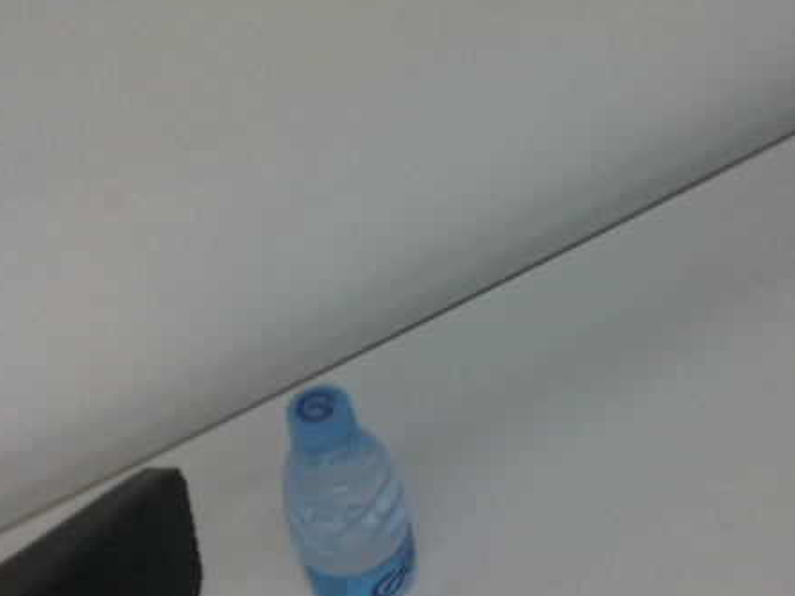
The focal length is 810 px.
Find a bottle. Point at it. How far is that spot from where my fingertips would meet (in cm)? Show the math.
Where the fingertips would meet: pixel (509, 514), depth ≈ 11.9 cm
Bottle: pixel (346, 512), depth ≈ 42.5 cm
Ahead = object depth − fingertip depth = 42.5 − 11.9 = 30.6 cm
Right of the fingertips ≈ -7.6 cm
Down from the fingertips ≈ 7.3 cm
Straight-line distance = √(ahead² + right² + down²) = √(30.6² + (-7.6)² + 7.3²) = 32.4 cm
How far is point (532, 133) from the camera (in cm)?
68.4
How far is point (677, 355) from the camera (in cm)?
62.1
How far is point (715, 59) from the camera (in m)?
0.762
